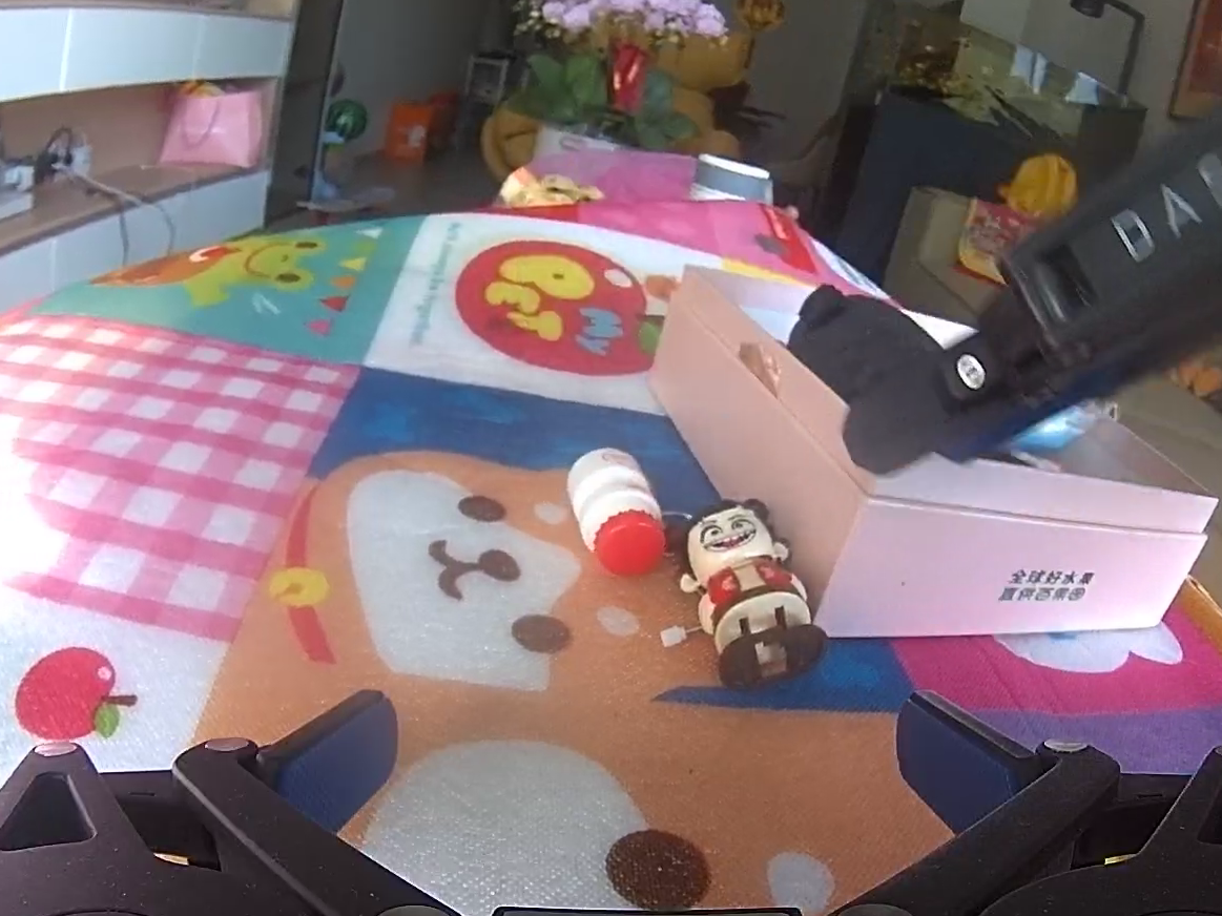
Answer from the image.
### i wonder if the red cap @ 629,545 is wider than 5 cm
No.

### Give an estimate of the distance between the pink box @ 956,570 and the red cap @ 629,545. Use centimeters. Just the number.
11

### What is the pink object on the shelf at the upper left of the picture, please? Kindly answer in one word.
Bag

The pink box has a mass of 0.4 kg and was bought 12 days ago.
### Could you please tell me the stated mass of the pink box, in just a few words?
It is 0.4 kg.

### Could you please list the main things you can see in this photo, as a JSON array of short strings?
["patterned cloth", "open box", "small bottle", "toy figure", "black robot arm", "gripper jaws", "potted flowers", "shelves", "bag", "power cables"]

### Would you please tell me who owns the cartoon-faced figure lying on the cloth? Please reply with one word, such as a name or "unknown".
Unknown

